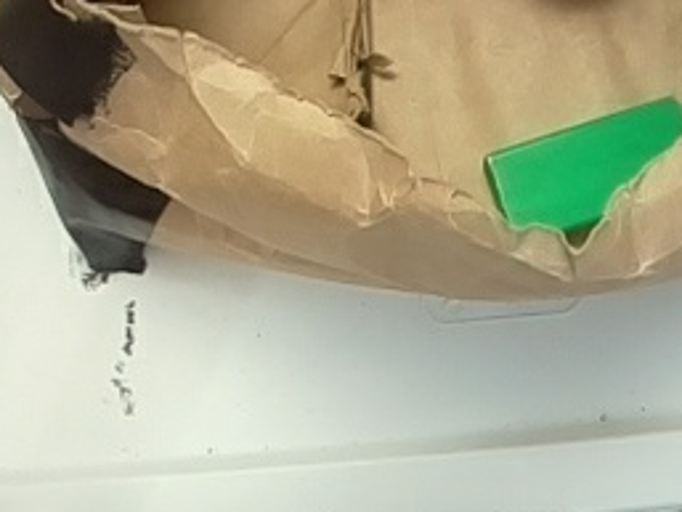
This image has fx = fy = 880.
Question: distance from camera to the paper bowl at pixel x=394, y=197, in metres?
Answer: It's about 0.160 m away.

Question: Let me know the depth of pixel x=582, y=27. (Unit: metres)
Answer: 0.280 m or so.

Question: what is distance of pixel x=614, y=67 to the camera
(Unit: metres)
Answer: That's 0.278 m.

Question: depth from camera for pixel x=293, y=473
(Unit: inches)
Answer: Around 10.8 in.

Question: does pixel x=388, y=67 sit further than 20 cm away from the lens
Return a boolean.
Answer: true

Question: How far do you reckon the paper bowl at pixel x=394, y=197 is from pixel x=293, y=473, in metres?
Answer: Just about 0.141 m.

